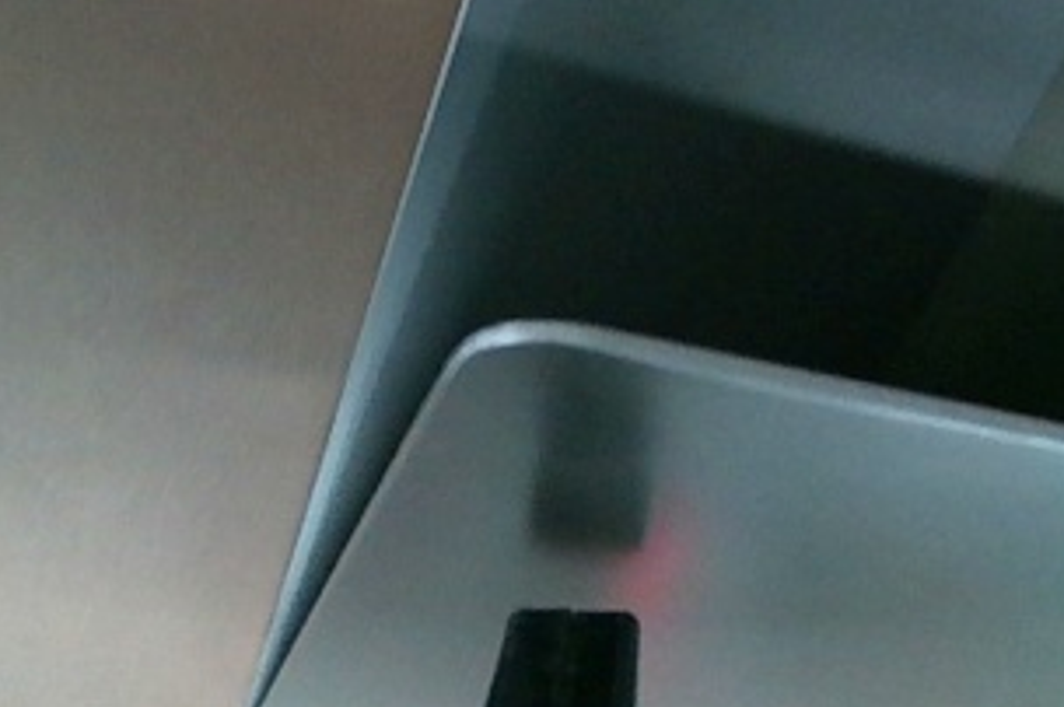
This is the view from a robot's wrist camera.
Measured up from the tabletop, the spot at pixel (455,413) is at 53 mm.
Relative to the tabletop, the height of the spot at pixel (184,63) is 0 mm.
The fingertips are 71 mm off the tabletop.
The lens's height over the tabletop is 171 mm.
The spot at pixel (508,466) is 52 mm above the tabletop.
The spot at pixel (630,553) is 51 mm above the tabletop.
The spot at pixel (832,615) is 50 mm above the tabletop.
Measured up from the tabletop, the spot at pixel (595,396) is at 58 mm.
